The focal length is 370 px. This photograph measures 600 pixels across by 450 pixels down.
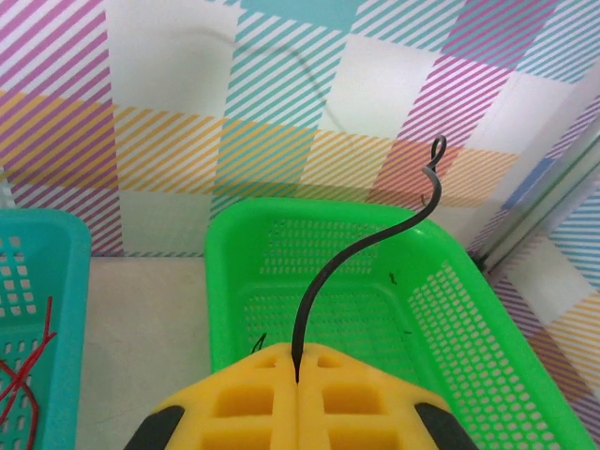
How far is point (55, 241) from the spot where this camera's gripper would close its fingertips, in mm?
249

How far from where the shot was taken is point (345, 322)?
15.56 inches

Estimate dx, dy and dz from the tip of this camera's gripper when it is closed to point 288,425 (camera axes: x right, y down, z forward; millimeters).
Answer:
(-2, -4, -35)

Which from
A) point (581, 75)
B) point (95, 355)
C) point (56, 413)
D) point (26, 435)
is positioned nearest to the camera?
point (56, 413)

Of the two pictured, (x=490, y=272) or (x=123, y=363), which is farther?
(x=490, y=272)

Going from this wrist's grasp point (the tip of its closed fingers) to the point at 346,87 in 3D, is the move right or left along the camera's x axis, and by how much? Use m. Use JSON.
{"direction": "right", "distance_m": 0.045}

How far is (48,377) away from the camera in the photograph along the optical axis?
27.9 centimetres

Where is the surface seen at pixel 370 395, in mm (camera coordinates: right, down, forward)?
(15, 32, 70)

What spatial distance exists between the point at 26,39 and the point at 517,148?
0.478 meters

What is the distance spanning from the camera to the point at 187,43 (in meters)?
0.268

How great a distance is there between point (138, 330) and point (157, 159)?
0.516ft

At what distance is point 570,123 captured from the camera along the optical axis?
0.416 meters

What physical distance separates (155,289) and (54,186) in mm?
132

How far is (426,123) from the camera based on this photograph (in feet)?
1.215

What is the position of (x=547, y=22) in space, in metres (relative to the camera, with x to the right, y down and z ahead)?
(0.221, -0.178, 0.319)

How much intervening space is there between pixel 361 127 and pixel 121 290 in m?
0.283

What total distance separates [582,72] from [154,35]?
1.330 ft

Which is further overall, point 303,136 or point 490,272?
point 490,272

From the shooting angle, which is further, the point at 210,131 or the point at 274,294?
the point at 274,294

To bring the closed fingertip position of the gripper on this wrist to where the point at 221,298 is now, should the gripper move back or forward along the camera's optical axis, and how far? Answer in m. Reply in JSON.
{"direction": "forward", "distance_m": 0.175}

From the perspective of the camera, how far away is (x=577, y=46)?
34.4cm

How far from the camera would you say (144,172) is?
13.31 inches

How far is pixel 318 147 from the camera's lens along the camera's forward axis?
36.2 centimetres

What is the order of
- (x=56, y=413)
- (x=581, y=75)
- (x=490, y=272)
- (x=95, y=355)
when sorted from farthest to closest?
(x=490, y=272), (x=581, y=75), (x=95, y=355), (x=56, y=413)

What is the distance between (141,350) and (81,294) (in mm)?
112

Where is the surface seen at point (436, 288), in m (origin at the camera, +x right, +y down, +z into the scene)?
(0.151, 0.066, 0.390)

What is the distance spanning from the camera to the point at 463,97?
35.6 centimetres
